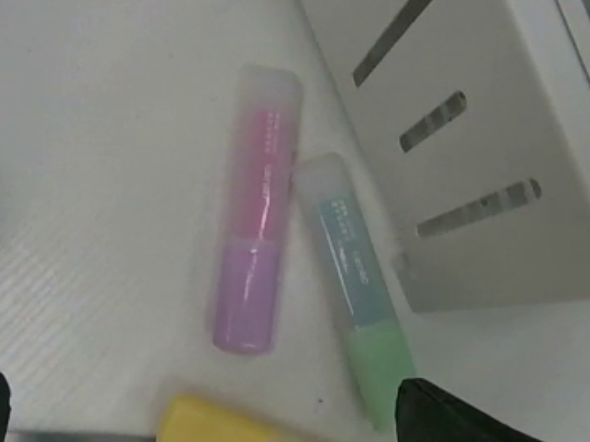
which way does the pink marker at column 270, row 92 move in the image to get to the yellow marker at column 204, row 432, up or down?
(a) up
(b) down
b
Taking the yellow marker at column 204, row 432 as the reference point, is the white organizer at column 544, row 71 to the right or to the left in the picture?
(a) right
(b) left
a
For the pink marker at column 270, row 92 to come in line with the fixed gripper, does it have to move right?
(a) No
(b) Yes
a
